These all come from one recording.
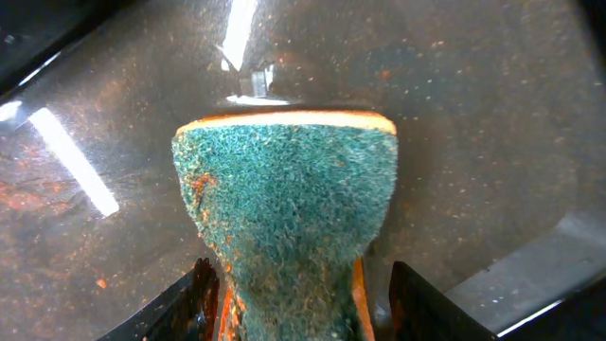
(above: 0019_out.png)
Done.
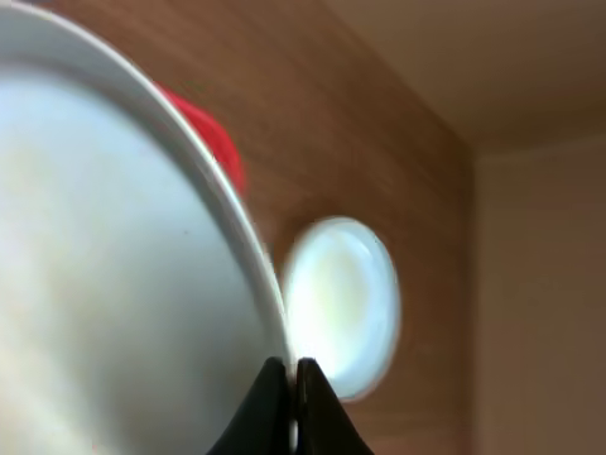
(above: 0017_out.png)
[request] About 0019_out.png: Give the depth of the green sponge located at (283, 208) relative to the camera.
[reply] It's 7.8 cm away.
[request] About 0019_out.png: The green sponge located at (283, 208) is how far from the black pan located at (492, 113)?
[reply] About 8.2 cm apart.
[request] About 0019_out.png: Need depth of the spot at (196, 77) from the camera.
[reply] The spot at (196, 77) sits about 9.9 cm away.
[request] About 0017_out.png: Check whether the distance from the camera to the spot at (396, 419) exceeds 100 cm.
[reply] No
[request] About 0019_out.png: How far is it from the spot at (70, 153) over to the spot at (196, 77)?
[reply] Approximately 5.0 cm.
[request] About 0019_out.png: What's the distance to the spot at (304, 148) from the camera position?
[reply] Looks like 7.5 cm.
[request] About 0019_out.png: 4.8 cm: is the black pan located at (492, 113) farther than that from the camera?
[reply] Yes
